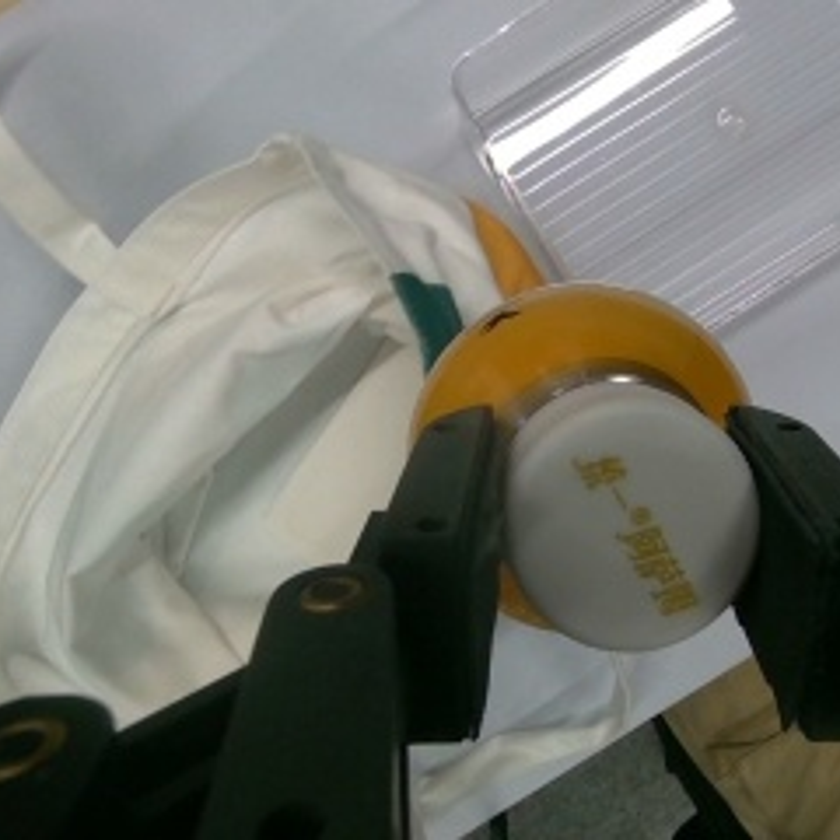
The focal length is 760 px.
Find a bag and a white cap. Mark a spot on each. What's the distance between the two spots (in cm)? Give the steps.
Bag: at (197, 456), depth ≈ 32.2 cm
White cap: at (628, 474), depth ≈ 8.8 cm
Offset across the image ≈ 15.5 cm
Depth offset = 32.2 − 8.8 = 23.4 cm
Total distance = √(offset across the image² + depth offset²) = √(15.5² + 23.4²) = 28.1 cm
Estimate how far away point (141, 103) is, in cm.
38.0
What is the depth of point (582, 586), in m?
0.091
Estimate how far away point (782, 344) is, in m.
0.420
